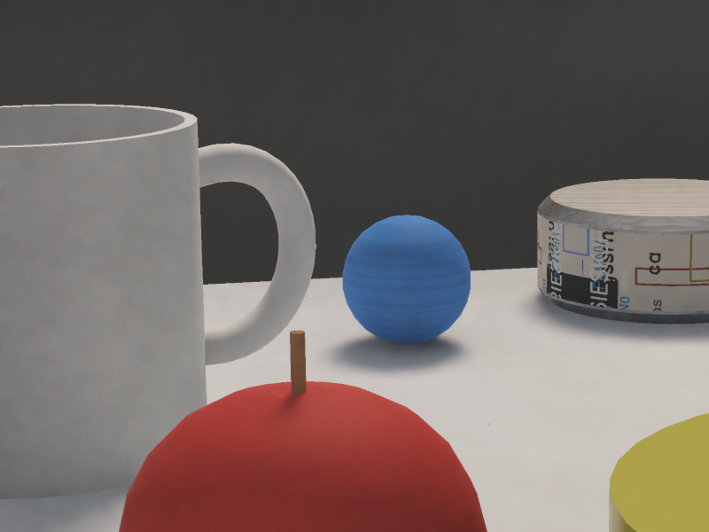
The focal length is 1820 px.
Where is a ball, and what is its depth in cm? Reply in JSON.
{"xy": [406, 279], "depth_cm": 54.2}
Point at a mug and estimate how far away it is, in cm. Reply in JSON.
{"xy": [118, 286], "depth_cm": 42.4}
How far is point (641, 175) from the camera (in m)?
0.977
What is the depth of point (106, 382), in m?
0.426
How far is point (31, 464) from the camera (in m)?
0.424
